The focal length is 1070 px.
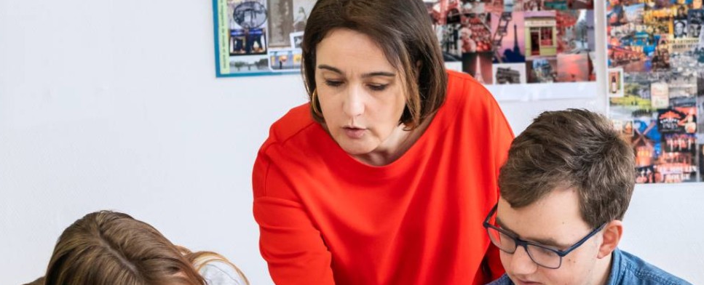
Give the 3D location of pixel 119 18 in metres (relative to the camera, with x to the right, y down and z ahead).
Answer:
(-0.55, -0.30, 2.66)

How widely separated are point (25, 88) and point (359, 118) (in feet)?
4.68

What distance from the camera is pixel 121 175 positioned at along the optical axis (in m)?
2.68

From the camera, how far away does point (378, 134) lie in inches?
61.9

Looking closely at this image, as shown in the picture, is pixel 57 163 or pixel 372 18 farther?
pixel 57 163

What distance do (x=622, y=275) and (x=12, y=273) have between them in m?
1.75

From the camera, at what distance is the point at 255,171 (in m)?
1.78

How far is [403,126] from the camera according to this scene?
1.67 metres

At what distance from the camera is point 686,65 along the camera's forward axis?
2.45 meters

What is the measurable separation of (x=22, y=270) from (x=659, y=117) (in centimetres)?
160

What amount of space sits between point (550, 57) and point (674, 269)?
1.93 feet

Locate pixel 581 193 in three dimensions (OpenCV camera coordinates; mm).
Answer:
(316, 70, 1449)

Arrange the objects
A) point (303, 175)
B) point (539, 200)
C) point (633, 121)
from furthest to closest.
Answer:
1. point (633, 121)
2. point (303, 175)
3. point (539, 200)

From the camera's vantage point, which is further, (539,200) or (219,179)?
(219,179)

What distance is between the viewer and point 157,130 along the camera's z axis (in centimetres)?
266

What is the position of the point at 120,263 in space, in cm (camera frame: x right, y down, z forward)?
(-34, 18, 166)

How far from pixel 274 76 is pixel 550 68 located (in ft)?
2.17

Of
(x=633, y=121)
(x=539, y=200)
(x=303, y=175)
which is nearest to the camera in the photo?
(x=539, y=200)

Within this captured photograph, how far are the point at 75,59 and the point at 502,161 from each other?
4.43 feet

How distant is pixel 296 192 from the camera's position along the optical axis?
1707mm

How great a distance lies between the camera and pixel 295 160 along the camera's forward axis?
1718mm

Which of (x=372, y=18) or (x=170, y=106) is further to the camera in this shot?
(x=170, y=106)

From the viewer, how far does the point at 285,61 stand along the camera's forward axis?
260 centimetres
